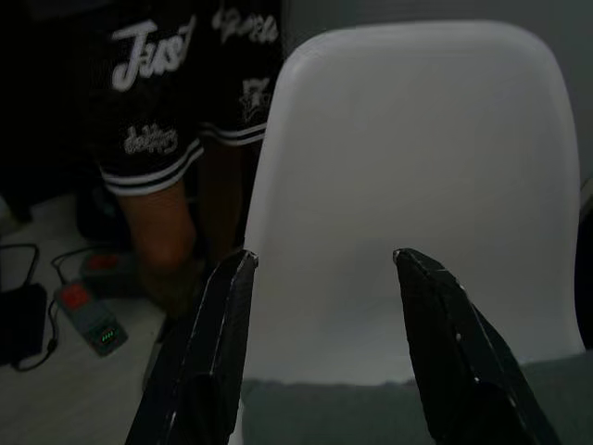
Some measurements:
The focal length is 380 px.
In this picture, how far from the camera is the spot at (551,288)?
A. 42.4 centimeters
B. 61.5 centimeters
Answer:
A.
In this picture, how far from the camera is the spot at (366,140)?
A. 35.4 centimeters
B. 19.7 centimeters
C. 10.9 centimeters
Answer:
A.
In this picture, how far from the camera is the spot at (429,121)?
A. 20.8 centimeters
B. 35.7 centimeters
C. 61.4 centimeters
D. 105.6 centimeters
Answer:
B.
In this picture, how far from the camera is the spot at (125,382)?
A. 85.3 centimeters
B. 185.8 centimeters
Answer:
A.
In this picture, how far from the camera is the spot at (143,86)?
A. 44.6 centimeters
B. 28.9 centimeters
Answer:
A.
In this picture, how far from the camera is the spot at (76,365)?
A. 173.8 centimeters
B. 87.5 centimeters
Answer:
B.
